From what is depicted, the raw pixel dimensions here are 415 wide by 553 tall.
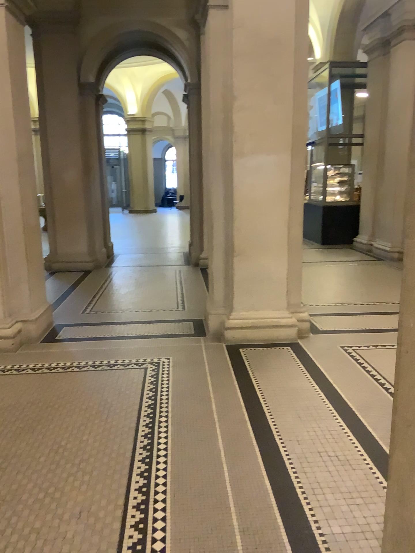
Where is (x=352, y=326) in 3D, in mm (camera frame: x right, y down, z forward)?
(1491, 571, 4699)

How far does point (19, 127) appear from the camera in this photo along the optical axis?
4230 mm

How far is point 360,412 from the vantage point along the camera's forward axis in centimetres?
302

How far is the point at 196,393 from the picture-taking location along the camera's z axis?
10.9ft

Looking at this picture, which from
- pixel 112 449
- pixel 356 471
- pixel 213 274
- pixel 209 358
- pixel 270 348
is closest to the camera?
pixel 356 471

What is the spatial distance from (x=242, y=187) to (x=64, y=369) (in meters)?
2.20

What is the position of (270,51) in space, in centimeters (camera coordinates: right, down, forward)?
(55, -190, 398)

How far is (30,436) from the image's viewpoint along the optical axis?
2.77m

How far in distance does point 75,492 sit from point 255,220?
9.05 feet

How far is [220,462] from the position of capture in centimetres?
249

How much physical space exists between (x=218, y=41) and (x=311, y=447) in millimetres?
3432

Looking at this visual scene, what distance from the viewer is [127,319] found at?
4.88 metres

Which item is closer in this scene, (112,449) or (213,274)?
(112,449)

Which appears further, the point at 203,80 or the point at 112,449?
the point at 203,80

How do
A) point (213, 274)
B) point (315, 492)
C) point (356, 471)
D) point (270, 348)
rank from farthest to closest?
point (213, 274) → point (270, 348) → point (356, 471) → point (315, 492)

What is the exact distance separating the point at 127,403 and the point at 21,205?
228 centimetres

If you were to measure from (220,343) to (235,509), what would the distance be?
2.23 meters

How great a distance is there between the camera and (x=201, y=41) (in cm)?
425

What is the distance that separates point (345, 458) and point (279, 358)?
1473 mm

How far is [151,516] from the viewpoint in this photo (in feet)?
6.88

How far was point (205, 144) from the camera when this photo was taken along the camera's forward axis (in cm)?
443

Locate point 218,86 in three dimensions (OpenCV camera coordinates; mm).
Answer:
(106, -1673, 4172)

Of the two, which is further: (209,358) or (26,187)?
(26,187)
